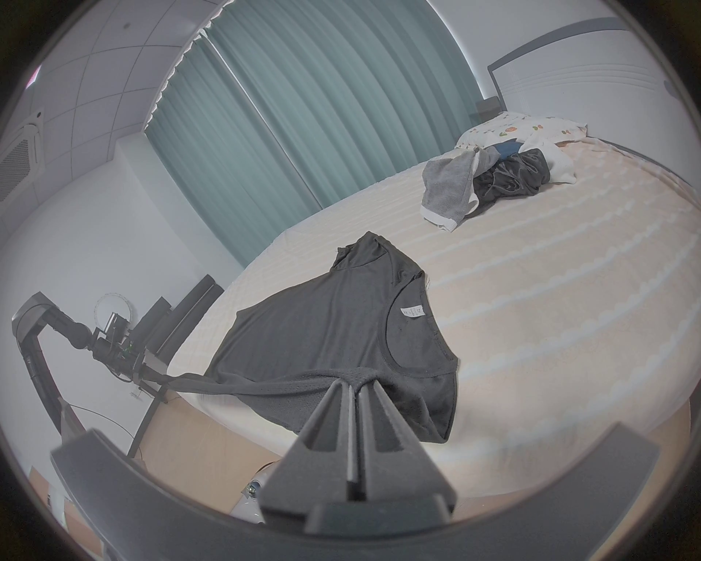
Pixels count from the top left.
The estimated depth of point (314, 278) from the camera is 0.53 metres.
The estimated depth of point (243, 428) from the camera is 0.27 metres.
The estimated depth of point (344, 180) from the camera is 1.54 metres.
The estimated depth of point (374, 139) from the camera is 1.24 metres.
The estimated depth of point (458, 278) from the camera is 0.27 metres.
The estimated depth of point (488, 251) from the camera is 0.28 metres.
